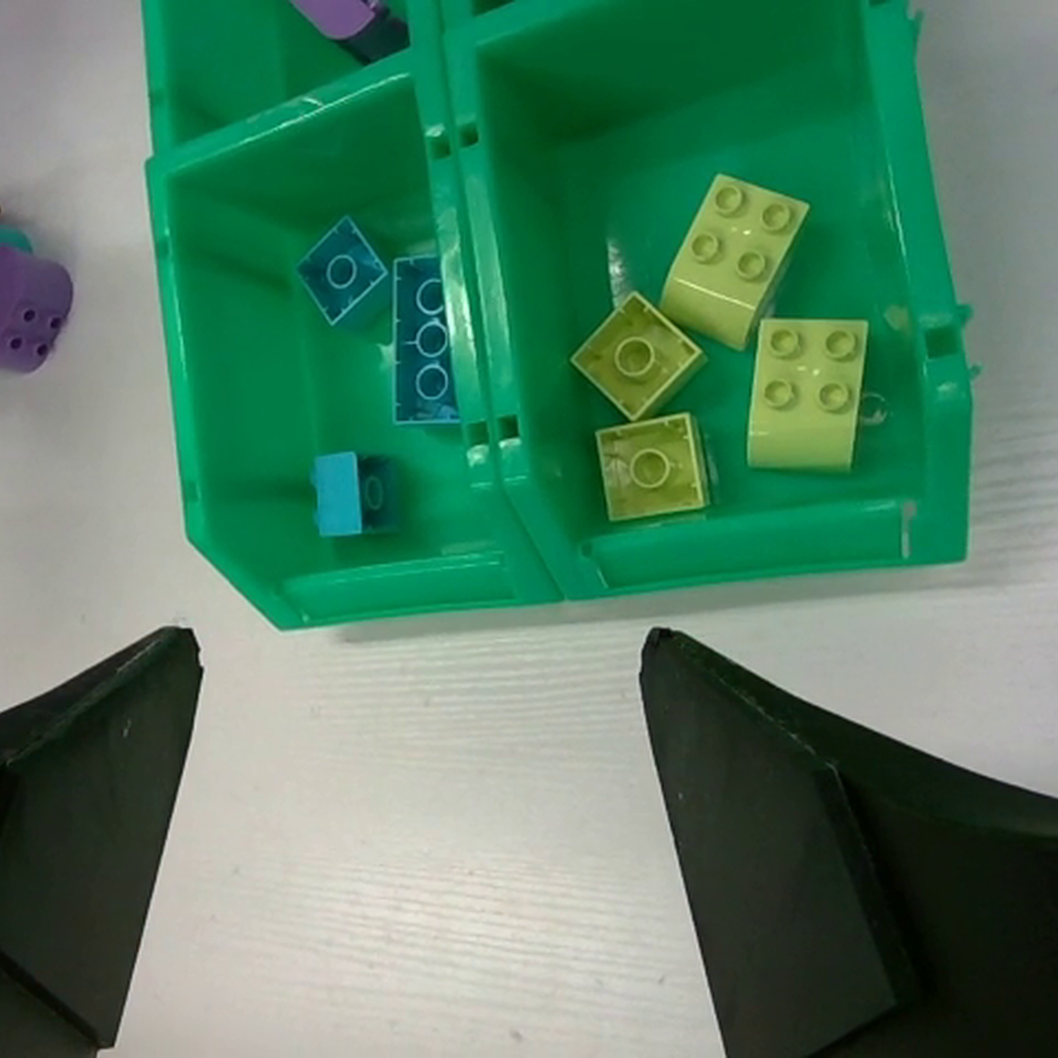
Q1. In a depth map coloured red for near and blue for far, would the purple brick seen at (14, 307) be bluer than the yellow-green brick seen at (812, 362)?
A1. Yes

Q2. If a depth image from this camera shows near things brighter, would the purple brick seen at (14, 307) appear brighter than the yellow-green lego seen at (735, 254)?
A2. No

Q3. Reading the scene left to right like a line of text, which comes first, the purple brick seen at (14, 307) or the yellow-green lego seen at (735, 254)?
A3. The purple brick

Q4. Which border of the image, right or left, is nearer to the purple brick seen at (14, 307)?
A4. Left

